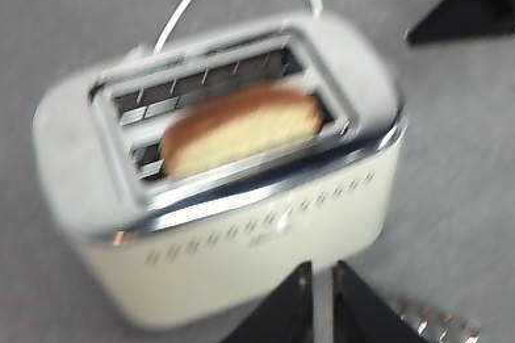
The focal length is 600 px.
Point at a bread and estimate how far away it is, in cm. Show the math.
Pixel: (267, 116)
Opposite edges: (160, 149), (316, 100)
Size in pixels = sqrt((316 - 160)**2 + (149 - 100)**2) = 164 px
Physical size ~ 10.5 cm
Distance = focal length * physical size / size in pixels = 600 * 10.5 / 164 = 38.4 cm
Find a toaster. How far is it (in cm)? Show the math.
Pixel: (188, 247)
Opposite edges: (82, 257), (374, 49)
Size in pixels = sqrt((374 - 82)**2 + (257 - 49)**2) = 359 px
Physical size ~ 24.7 cm
Distance = focal length * physical size / size in pixels = 600 * 24.7 / 359 = 41.3 cm
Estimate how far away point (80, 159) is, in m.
0.378
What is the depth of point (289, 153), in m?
0.387
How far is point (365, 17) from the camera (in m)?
0.720
